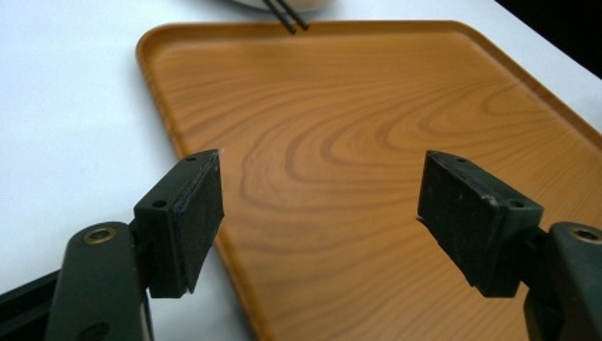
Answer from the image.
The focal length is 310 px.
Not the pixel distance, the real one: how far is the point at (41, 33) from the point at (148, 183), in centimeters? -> 12.0
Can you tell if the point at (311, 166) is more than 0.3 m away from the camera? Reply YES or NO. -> NO.
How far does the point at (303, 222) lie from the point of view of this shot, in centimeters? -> 15.5
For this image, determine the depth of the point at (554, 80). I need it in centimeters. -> 39.4
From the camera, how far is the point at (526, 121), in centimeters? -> 29.4
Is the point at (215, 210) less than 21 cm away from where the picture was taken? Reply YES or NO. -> YES.
